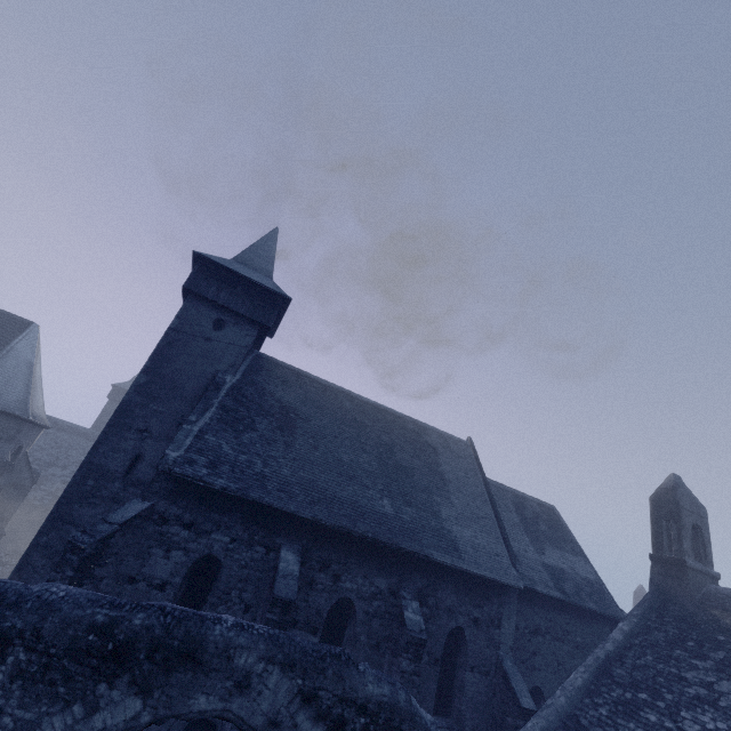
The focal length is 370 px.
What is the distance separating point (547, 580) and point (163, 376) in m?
17.3

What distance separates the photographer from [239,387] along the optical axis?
14.6 m

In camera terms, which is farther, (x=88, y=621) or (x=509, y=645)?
(x=509, y=645)

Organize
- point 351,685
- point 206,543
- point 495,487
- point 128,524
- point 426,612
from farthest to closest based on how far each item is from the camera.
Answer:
point 495,487, point 426,612, point 206,543, point 128,524, point 351,685

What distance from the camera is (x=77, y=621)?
601 cm

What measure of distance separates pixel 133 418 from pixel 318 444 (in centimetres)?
658

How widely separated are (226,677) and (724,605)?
15829 mm

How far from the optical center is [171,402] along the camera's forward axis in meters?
13.5

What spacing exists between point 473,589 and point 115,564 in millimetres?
11369

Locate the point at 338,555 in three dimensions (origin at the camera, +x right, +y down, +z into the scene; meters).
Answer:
(-0.86, 6.11, 11.75)

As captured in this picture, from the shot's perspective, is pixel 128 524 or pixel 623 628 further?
pixel 623 628

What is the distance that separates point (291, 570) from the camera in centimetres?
1052

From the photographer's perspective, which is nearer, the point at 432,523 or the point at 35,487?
the point at 432,523

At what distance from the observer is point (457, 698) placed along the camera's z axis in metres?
12.0

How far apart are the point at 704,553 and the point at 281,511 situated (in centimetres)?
1618

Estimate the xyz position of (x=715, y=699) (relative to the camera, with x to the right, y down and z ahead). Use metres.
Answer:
(9.29, 8.87, 9.70)

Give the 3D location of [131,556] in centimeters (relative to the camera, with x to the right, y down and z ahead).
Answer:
(-619, 507, 969)

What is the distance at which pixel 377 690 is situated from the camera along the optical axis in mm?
7023

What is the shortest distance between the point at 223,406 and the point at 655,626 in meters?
17.0

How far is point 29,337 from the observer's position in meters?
19.4

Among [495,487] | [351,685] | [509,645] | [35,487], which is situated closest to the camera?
[351,685]

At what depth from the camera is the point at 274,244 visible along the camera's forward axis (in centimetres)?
1903

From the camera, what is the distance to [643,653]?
38.8 ft
